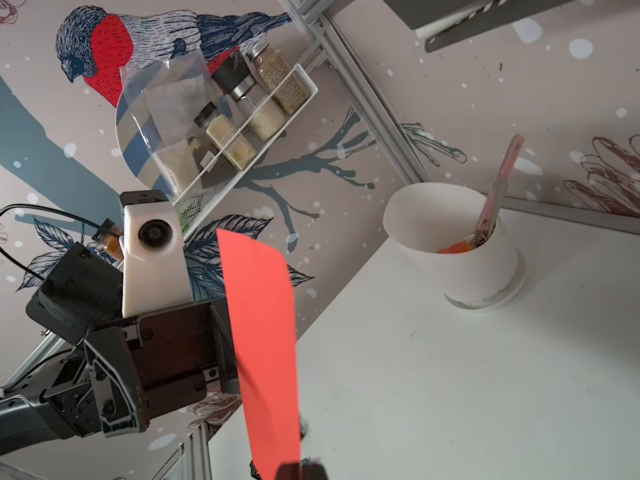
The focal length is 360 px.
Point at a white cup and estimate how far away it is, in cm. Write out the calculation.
Pixel: (433, 212)
Edge pixels: (409, 185), (509, 299)
Size in the image = √((509 − 409)² + (299 − 185)²) = 152 px
Actual size ≈ 19.9 cm
Distance from the camera = focal length × actual size ÷ size in the image = 360 × 19.9 ÷ 152 = 47.1 cm
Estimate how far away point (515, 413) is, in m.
0.408
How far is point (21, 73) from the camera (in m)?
0.584
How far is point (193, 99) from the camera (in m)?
0.583
